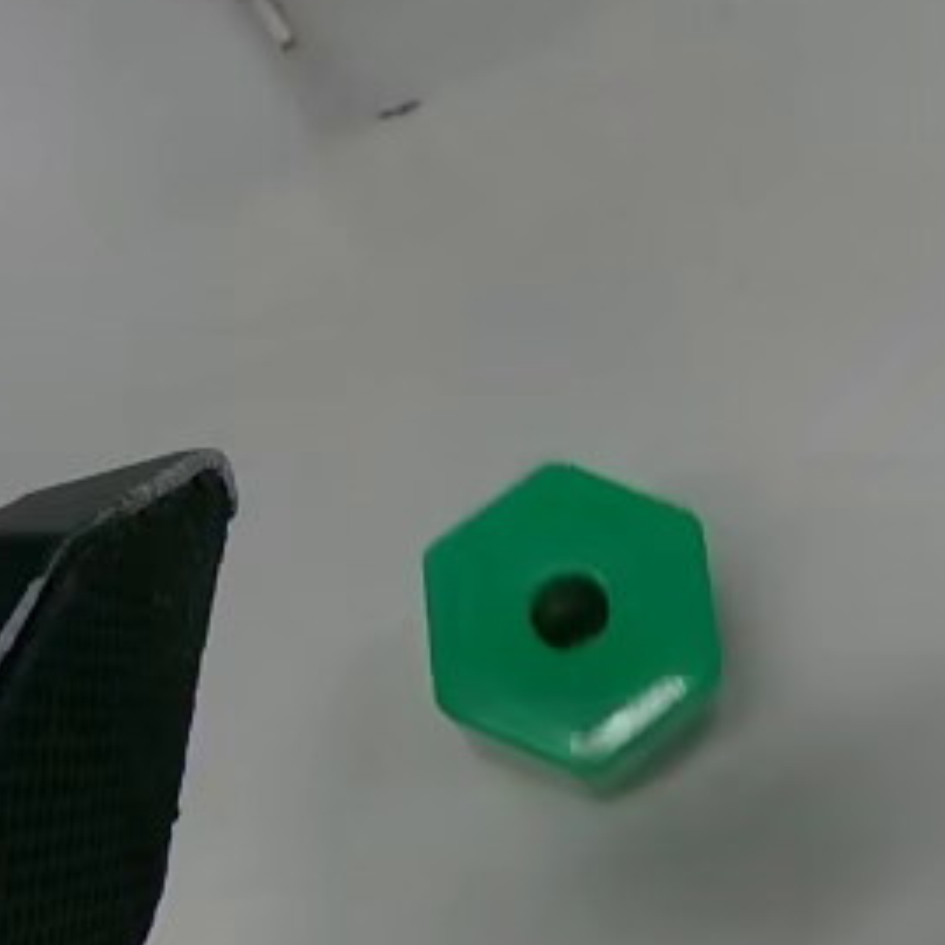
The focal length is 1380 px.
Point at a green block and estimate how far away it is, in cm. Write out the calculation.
Location: (575, 621)
Opposite edges: (429, 557), (718, 682)
Size in pixels = √((718 − 429)² + (682 − 557)²) = 315 px
Physical size ≈ 3.4 cm
Distance from the camera = focal length × physical size / size in pixels = 1380 × 3.4 / 315 = 14.9 cm
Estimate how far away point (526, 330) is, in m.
0.183
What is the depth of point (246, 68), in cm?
20.4
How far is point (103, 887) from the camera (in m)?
0.076
